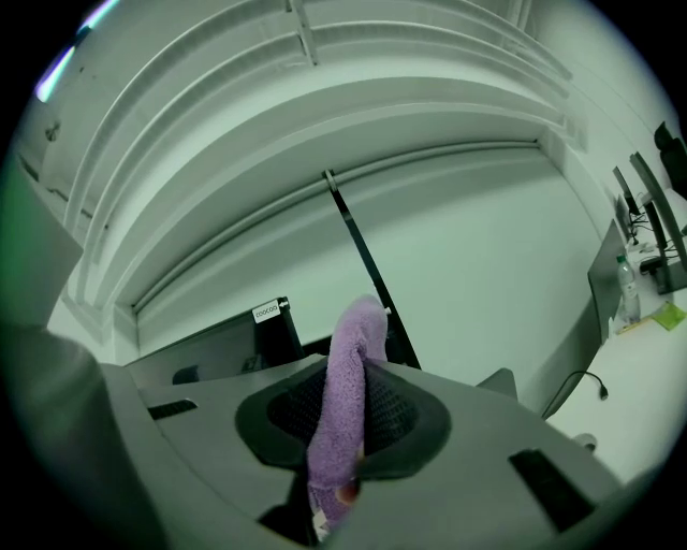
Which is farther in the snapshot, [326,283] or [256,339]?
[326,283]

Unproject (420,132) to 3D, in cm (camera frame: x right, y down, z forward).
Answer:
(33.4, -67.0, 56.7)

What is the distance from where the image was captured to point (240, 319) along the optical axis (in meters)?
0.12

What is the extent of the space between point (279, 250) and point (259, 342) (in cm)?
58.8

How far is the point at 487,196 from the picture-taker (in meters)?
0.57

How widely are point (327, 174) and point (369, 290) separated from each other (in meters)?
0.54

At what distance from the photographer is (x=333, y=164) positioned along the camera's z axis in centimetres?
62.3

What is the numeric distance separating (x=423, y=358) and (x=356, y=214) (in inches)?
22.79

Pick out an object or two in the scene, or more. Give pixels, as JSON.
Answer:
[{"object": "purple cloth", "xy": [360, 321]}]

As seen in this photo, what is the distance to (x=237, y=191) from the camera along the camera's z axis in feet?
1.81

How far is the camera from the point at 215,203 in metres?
0.54

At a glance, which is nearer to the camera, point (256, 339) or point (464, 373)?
point (256, 339)

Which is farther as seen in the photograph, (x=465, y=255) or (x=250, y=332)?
(x=465, y=255)

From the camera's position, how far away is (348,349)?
0.331 feet

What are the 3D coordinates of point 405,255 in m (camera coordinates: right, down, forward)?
(0.205, -0.080, 0.561)

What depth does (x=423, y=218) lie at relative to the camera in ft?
1.92

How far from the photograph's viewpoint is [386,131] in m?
0.54

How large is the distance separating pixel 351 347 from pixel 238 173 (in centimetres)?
73.2
